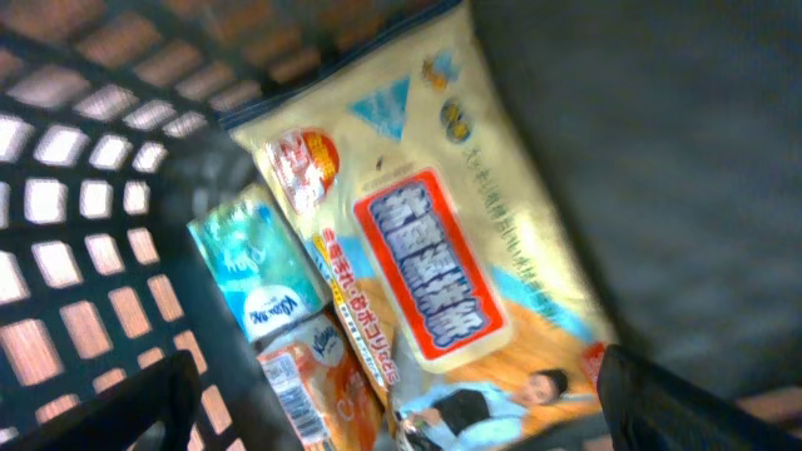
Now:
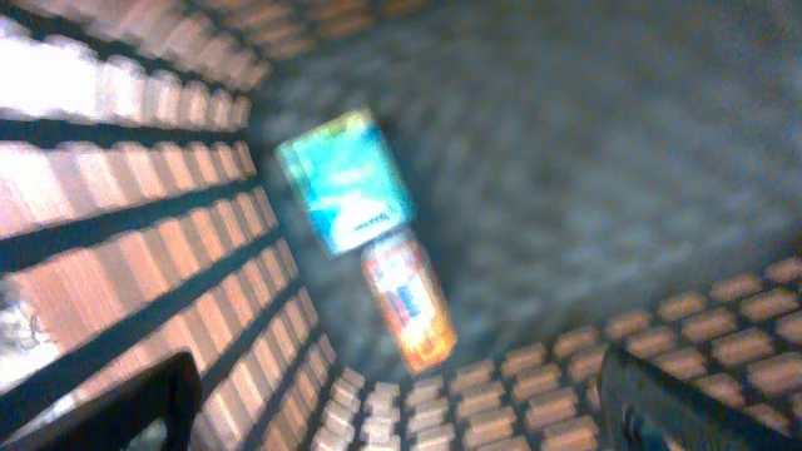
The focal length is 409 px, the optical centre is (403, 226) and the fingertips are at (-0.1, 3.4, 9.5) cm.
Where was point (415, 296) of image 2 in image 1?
[312, 400]
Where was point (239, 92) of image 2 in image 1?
[128, 176]
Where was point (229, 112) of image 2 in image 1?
[116, 199]
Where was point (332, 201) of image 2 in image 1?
[236, 284]
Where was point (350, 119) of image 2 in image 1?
[241, 200]
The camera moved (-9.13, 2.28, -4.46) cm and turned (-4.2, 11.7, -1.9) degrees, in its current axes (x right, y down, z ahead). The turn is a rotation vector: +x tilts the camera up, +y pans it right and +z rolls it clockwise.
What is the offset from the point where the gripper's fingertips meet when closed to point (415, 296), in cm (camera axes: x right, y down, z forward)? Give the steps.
In image 1: (312, 400)
Lens distortion: small
Corrected for the turn = (312, 400) rotated by (4.2, -11.7, 1.9) degrees = (217, 372)
Disparity in x = 217 - 415 = -198 px
Pixels from centre = 217 - 403 = -186 px
Depth = (focal length × move right - pixels from centre × move ahead) / disparity = (409 × (-9.13) - (-186) × (-4.46)) / (-198) = (-3734.17 - 829.56) / (-198) = -4563.73 / (-198) = 23.0 cm
Right of the camera = (x - centre x) × depth / focal length = (415 - 403) × 23.0 / 409 = 0.7 cm
Down from the camera = (y - centre y) × depth / focal length = (296 - 226) × 23.0 / 409 = 3.9 cm
From the fingertips = (right, down, depth) - fingertips = (0.7, 3.9, 23.0) - (-0.1, 3.4, 9.5) = (0.8, 0.5, 13.5) cm
Between the fingers? no
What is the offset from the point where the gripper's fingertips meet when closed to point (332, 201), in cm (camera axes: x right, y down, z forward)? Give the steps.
In image 1: (236, 284)
Lens distortion: small
Corrected for the turn = (236, 284) rotated by (4.2, -11.7, 1.9) degrees = (128, 251)
Disparity in x = 128 - 332 = -204 px
Pixels from centre = 128 - 403 = -275 px
Depth = (focal length × move right - pixels from centre × move ahead) / disparity = (409 × (-9.13) - (-275) × (-4.46)) / (-204) = (-3734.17 - 1226.5) / (-204) = -4960.67 / (-204) = 24.3 cm
Right of the camera = (x - centre x) × depth / focal length = (332 - 403) × 24.3 / 409 = -4.2 cm
Down from the camera = (y - centre y) × depth / focal length = (201 - 226) × 24.3 / 409 = -1.5 cm
From the fingertips = (right, down, depth) - fingertips = (-4.2, -1.5, 24.3) - (-0.1, 3.4, 9.5) = (-4.1, -4.9, 14.8) cm
Between the fingers? no
